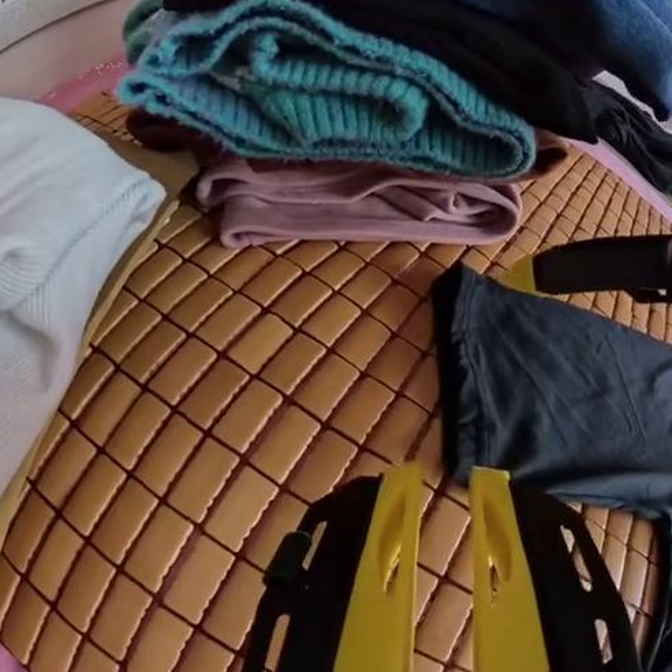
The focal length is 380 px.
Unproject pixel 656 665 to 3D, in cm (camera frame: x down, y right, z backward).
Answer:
(23.7, 23.2, -14.0)

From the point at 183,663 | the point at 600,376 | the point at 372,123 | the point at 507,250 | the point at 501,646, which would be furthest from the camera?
the point at 507,250

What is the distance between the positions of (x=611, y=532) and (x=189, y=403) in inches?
12.08

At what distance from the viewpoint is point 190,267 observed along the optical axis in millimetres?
287

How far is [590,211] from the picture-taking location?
0.46m

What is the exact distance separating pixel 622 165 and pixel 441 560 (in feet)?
2.75

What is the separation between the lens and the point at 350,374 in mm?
249

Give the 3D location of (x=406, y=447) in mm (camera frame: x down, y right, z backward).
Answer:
(67, 42, -225)

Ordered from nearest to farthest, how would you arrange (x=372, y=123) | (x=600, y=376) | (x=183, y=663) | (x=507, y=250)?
(x=183, y=663)
(x=372, y=123)
(x=600, y=376)
(x=507, y=250)

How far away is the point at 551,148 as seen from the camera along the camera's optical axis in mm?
272

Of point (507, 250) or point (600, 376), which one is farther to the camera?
point (507, 250)

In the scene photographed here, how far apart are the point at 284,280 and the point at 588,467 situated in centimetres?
26.4

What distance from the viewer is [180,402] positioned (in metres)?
0.23

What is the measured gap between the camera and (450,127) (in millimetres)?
238

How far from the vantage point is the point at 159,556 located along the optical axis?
177 mm

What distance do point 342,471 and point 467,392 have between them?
3.98 inches

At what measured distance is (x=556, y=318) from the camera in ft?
1.00

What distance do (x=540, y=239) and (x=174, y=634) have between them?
18.02 inches

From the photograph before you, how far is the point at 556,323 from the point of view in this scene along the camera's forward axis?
0.30 m

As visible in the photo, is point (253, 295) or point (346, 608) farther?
point (253, 295)

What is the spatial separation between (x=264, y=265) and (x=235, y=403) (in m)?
0.11

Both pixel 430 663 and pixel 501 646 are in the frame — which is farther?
pixel 430 663

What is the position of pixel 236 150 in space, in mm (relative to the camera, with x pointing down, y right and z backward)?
(-122, -69, -248)
